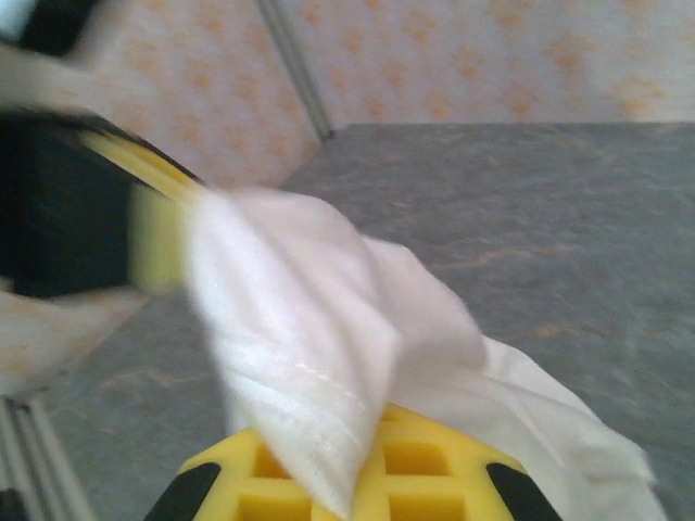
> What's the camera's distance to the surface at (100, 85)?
It's roughly 623 mm from the lens.
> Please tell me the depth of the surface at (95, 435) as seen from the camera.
Depth: 479 mm.
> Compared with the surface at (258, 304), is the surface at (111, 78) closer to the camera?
No
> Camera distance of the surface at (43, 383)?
The surface at (43, 383) sits about 649 mm away.
